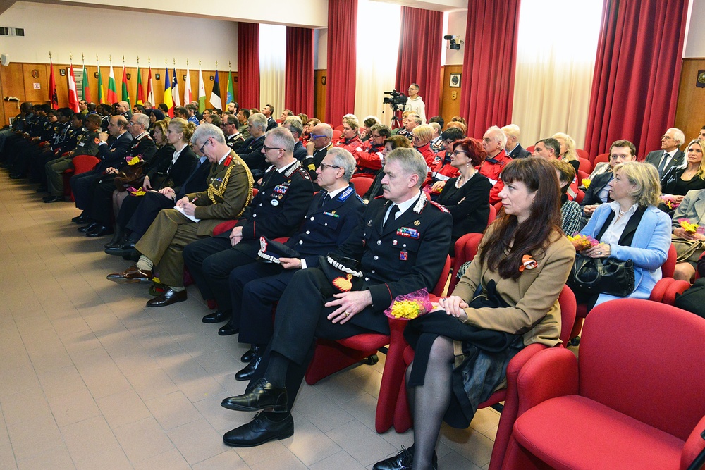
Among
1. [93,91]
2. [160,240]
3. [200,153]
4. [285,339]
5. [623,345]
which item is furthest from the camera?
[93,91]

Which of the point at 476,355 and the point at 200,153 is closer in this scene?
the point at 476,355

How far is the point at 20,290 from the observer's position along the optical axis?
4203 mm

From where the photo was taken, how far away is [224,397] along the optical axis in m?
2.81

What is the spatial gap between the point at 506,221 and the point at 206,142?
2.62 m

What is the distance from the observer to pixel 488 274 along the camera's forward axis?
2.35 m

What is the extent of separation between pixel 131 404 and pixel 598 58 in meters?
6.73

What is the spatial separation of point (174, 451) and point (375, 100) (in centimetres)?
940

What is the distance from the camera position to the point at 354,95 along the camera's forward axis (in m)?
11.0

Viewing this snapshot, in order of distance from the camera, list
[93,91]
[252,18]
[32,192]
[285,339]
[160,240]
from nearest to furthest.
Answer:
[285,339]
[160,240]
[32,192]
[252,18]
[93,91]

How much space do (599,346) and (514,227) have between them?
23.0 inches

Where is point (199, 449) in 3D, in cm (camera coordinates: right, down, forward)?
(-68, 95, 237)

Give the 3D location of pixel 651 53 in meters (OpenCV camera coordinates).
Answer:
(3.57, -2.17, 6.39)

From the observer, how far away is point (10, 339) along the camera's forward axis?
338 centimetres

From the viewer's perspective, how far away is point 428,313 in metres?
2.21

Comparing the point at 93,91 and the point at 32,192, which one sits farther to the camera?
the point at 93,91

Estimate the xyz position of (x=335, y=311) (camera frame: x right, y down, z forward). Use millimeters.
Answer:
(-81, 357, 2514)

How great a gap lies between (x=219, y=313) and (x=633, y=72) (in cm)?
571

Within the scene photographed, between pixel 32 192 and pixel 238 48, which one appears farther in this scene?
pixel 238 48

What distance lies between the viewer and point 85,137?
7.34 metres

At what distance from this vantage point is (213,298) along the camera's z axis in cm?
379

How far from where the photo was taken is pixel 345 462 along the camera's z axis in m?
2.31

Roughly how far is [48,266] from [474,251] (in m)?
3.79
